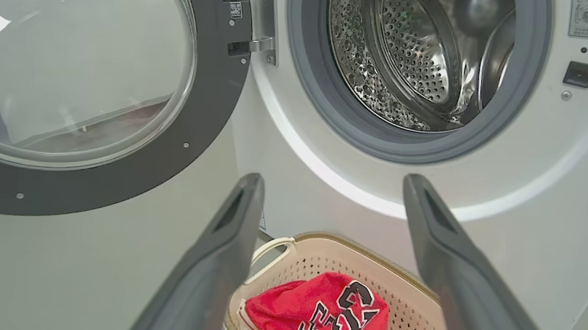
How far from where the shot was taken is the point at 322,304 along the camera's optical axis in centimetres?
47.9

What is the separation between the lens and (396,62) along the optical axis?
78.2cm

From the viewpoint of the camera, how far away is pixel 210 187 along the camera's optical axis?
95.2cm

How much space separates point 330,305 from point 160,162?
310 millimetres

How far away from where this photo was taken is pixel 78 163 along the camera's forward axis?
447 millimetres

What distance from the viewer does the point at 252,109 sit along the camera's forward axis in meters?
0.607

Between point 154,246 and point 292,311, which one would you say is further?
point 154,246

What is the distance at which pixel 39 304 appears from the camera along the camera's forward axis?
0.640 meters

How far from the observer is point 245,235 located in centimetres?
9.0

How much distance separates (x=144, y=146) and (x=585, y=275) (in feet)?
1.778

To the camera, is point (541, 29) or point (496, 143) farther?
point (496, 143)

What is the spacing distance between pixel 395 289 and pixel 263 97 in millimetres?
364

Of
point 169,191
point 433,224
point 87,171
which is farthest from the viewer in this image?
point 169,191

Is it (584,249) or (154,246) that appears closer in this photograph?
(584,249)

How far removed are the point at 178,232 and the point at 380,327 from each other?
20.94 inches

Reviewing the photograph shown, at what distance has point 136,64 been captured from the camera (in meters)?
0.437

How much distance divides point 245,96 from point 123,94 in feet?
0.687

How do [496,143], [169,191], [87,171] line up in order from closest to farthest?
[496,143] → [87,171] → [169,191]

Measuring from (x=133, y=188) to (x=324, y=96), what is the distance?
0.295 meters

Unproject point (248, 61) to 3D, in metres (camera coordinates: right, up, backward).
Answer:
(-0.066, 0.152, -0.531)

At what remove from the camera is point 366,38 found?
2.571 ft

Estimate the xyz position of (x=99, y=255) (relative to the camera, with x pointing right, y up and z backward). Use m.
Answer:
(-0.402, -0.188, -0.748)

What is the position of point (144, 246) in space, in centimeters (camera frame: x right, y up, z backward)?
(-31.7, -17.5, -77.0)
